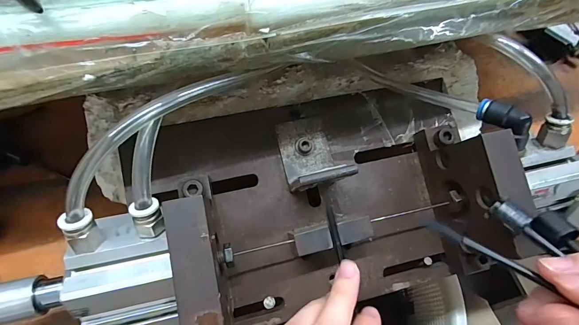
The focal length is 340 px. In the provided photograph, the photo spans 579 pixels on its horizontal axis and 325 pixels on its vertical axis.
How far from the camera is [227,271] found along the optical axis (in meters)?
0.228

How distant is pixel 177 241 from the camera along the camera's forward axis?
16.2 cm

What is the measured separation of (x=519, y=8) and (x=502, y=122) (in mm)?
68

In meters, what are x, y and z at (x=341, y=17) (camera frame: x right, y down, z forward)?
(0.027, -0.075, 0.176)

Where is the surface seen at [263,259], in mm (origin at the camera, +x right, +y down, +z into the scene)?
(-18, 66, 233)

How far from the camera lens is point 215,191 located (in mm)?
237

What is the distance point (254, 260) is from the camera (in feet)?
0.762

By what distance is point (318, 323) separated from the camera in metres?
0.168

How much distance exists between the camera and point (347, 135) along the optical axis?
25.5cm

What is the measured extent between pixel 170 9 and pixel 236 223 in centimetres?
13.6

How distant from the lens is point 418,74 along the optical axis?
29.0 centimetres

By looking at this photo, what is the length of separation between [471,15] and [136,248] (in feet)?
0.725

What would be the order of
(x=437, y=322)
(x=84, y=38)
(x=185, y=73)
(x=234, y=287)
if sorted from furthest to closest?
(x=437, y=322)
(x=234, y=287)
(x=185, y=73)
(x=84, y=38)

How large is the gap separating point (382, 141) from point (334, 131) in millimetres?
38

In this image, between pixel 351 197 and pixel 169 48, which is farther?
pixel 351 197

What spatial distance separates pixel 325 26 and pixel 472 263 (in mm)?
182

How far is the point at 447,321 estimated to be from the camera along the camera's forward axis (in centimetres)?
43.4

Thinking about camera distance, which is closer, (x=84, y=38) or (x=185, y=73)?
(x=84, y=38)

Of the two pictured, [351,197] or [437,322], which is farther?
[437,322]

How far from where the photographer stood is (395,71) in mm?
286

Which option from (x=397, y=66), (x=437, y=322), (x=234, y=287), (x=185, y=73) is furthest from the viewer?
(x=437, y=322)

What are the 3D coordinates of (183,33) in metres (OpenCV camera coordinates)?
(-0.050, -0.061, 0.162)

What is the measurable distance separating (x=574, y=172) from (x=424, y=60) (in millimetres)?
138
